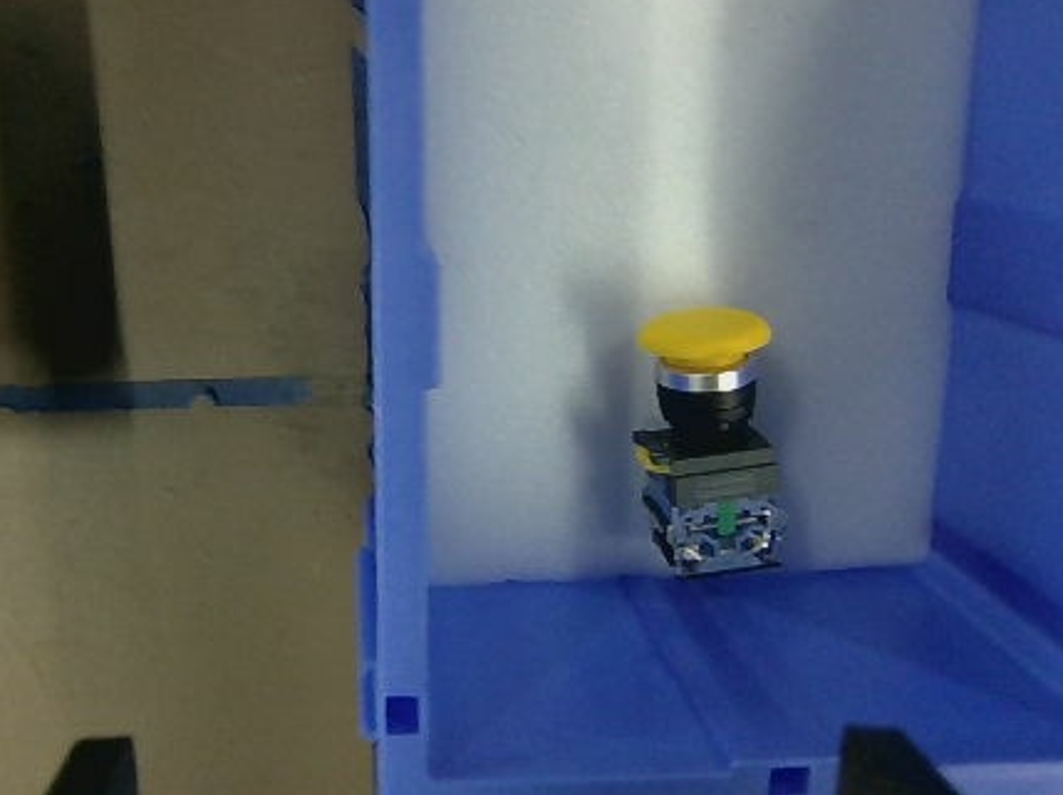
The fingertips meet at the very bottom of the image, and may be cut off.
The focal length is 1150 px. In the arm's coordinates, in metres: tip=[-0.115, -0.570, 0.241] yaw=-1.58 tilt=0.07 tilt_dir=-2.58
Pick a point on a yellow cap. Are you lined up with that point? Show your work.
Yellow cap: at (702, 338)
Going straight down, the gripper lands at: (432, 529)
Offset right in the picture ≈ 0.087 m
Offset up in the picture ≈ 0.031 m
Picture right, in the arm's axes = (cos(yaw), sin(yaw)) = (cos(-1.58), sin(-1.58)) = (-0.009, -1.000)
Picture up, in the arm's axes = (-sin(yaw), cos(yaw)) = (1.000, -0.009)
Move = offset right × picture right + offset up × picture up = 0.087 × (-0.009, -1.000) + 0.031 × (1.000, -0.009) = (0.030, -0.087) m
Target = tip + move = (-0.115, -0.570) + (0.030, -0.087) = (-0.085, -0.657) m
Length of the move = √(0.030² + (-0.087)²) = 0.092 m
Lined up (within 0.02 m)? 0.092 ≥ 0.02, so no
